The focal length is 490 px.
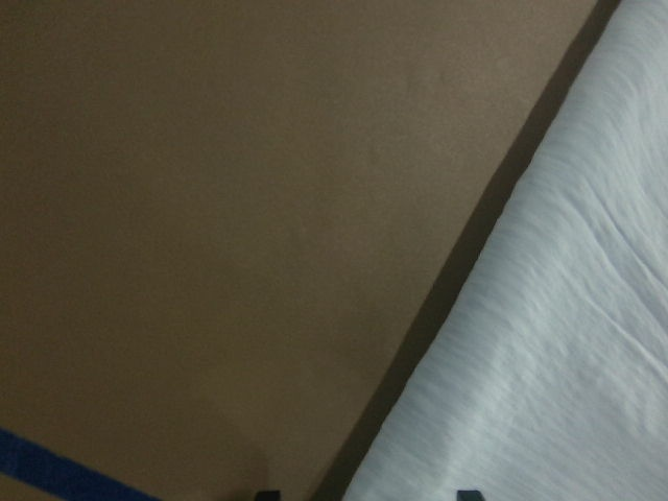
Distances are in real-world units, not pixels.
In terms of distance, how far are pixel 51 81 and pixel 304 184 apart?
75mm

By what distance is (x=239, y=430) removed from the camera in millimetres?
150

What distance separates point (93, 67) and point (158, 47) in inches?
0.72

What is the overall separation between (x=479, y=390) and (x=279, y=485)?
0.266ft

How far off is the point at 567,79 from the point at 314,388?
159 mm

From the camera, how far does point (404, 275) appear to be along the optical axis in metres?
0.17

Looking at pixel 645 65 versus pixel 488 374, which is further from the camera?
pixel 645 65

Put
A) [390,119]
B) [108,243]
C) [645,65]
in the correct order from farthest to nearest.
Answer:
[645,65], [390,119], [108,243]

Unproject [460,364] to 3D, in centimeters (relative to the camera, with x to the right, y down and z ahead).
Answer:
(4.7, 4.1, 18.0)

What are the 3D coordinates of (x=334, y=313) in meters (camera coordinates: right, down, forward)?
(0.000, 0.020, 0.161)

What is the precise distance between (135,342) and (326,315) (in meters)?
0.06

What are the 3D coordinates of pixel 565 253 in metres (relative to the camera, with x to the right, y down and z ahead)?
(0.092, 0.000, 0.195)

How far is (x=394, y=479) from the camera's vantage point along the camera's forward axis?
0.17 meters

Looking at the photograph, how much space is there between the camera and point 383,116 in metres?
0.17

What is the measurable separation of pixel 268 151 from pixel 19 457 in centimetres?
10.9

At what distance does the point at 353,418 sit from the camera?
0.541 feet

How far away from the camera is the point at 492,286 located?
18.4cm

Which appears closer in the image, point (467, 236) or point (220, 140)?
point (220, 140)

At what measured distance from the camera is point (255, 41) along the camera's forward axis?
0.15 meters

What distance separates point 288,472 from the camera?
0.16 m

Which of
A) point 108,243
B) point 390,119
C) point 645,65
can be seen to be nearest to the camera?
point 108,243

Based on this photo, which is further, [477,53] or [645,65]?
[645,65]

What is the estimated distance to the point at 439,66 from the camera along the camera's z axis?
0.17m
